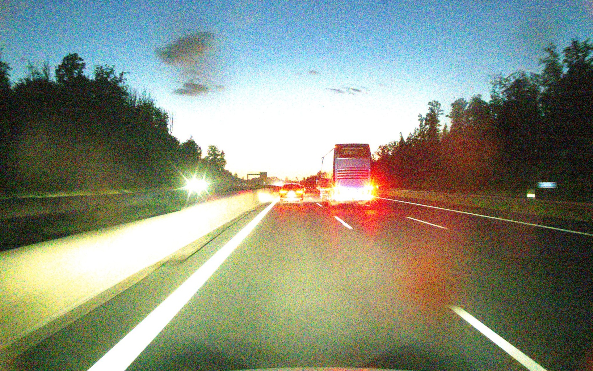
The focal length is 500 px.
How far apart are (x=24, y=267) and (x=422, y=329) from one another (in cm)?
436

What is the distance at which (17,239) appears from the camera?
21.5 feet

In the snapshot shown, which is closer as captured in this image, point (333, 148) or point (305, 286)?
point (305, 286)

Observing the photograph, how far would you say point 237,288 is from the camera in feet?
24.2

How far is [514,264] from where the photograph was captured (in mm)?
9826

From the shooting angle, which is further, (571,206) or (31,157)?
(31,157)

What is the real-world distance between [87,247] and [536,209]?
24.2m

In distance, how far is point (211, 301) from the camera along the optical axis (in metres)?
6.56

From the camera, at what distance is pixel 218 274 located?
871 cm

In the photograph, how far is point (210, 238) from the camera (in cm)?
1455

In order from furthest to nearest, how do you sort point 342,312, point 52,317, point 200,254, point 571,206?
1. point 571,206
2. point 200,254
3. point 342,312
4. point 52,317

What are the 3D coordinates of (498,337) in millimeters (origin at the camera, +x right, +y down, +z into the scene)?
(2023, 1507, 5104)

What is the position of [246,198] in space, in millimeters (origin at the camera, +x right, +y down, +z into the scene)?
(-3469, 967, 31639)

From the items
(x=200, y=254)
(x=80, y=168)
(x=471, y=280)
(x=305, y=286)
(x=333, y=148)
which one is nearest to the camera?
(x=305, y=286)

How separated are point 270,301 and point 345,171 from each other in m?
24.8

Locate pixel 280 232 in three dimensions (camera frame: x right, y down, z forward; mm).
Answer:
(-674, 1544, 16238)

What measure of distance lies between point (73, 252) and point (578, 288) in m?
7.38

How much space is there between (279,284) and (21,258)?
371 cm

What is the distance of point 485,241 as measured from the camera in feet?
44.6

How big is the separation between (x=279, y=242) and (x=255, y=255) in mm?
2588

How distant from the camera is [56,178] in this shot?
5502 centimetres

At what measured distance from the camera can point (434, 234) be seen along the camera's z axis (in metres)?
15.5

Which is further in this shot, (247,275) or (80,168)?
(80,168)
